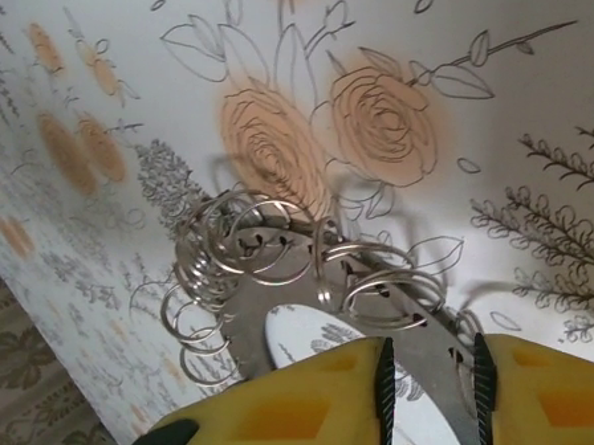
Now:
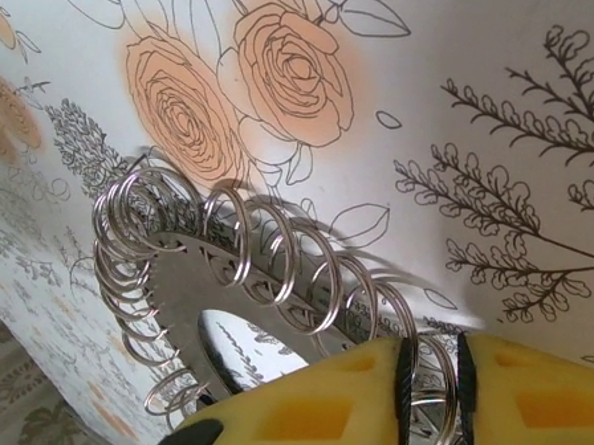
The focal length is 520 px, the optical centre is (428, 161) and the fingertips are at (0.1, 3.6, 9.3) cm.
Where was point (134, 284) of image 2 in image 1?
[205, 301]
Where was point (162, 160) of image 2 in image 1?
[245, 195]
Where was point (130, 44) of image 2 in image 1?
[229, 95]
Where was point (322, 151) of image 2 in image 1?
[404, 190]
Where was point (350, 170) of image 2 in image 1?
[429, 207]
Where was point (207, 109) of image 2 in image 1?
[296, 151]
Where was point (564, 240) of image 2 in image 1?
out of view
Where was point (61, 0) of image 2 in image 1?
[168, 56]
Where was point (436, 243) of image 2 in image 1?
[505, 271]
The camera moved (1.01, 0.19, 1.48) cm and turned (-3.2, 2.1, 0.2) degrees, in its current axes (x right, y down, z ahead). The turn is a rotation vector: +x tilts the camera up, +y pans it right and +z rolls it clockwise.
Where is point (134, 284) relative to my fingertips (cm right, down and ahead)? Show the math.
Same point in image 1: (205, 301)
Lens distortion: small
Corrected for the turn = (205, 301) rotated by (3.2, -2.1, -0.2) degrees = (186, 273)
Parallax in x = 186 − 134 = 52 px
Pixels from centre = 186 − 428 = -242 px
Depth = (focal length × move right − pixels from centre × move ahead) ÷ parallax = (520 × 1.01 − (-242) × 1.48) ÷ 52 = (525.2 − (-358.16)) ÷ 52 = 883.36 ÷ 52 = 17.0 cm
Right of the camera = (x − centre x) × depth ÷ focal length = (134 − 428) × 17.0 ÷ 520 = -9.6 cm
Down from the camera = (y − centre y) × depth ÷ focal length = (284 − 161) × 17.0 ÷ 520 = 4.0 cm
From the fingertips = (right, down, depth) − fingertips = (-9.6, 4.0, 17.0) − (0.1, 3.6, 9.3) = (-9.7, 0.4, 7.7) cm
Is that point where the fingertips would close? no
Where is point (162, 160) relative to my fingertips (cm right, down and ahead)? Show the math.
Same point in image 1: (245, 195)
Lens distortion: small
Corrected for the turn = (245, 195) rotated by (3.2, -2.1, -0.2) degrees = (224, 167)
Parallax in x = 224 − 162 = 62 px
Pixels from centre = 224 − 428 = -204 px
Depth = (focal length × move right − pixels from centre × move ahead) ÷ parallax = (520 × 1.01 − (-204) × 1.48) ÷ 62 = (525.2 − (-301.92)) ÷ 62 = 827.12 ÷ 62 = 13.3 cm
Right of the camera = (x − centre x) × depth ÷ focal length = (162 − 428) × 13.3 ÷ 520 = -6.8 cm
Down from the camera = (y − centre y) × depth ÷ focal length = (160 − 161) × 13.3 ÷ 520 = 0.0 cm
From the fingertips = (right, down, depth) − fingertips = (-6.8, 0.0, 13.3) − (0.1, 3.6, 9.3) = (-6.9, -3.6, 4.0) cm
Is that point where the fingertips would close? no
